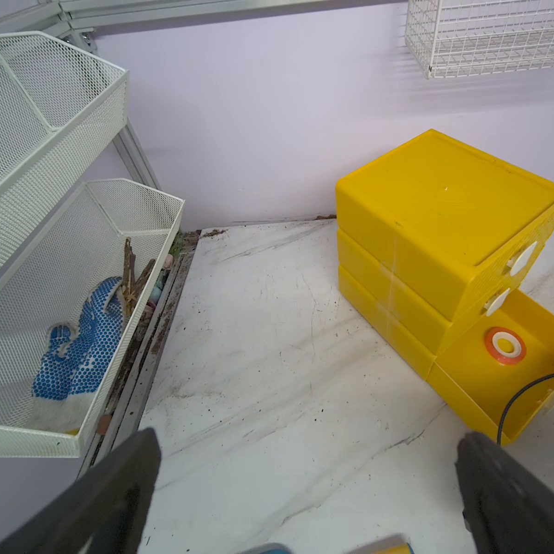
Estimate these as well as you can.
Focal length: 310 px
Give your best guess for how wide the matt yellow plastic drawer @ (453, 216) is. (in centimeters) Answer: 21.7 centimetres
